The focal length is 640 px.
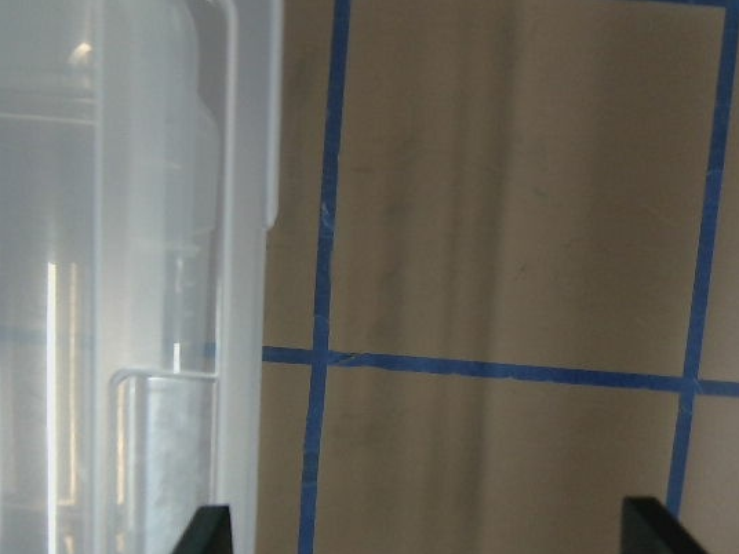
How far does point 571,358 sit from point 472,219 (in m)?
0.107

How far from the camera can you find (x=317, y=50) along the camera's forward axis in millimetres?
383

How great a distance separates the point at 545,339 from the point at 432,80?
0.173 m

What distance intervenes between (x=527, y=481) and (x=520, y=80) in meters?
0.249

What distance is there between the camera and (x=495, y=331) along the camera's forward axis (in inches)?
15.66

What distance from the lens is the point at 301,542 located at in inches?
16.13

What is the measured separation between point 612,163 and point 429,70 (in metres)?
0.124

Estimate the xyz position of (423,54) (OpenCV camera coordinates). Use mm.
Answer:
(32, -133, 384)

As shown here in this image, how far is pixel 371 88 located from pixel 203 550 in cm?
31.1

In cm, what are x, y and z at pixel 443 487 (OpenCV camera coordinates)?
(4.7, 13.4, 40.6)

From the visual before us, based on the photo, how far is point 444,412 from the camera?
0.402 metres

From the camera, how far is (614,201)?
1.282 ft

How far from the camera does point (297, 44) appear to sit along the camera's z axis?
0.383 metres

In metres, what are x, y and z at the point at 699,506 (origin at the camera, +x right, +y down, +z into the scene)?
(0.212, 0.147, 0.407)

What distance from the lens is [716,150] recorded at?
38.7 cm

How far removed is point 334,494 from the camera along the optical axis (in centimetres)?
40.7

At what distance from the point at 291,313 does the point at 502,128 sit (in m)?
0.171

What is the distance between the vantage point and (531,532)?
0.409 metres
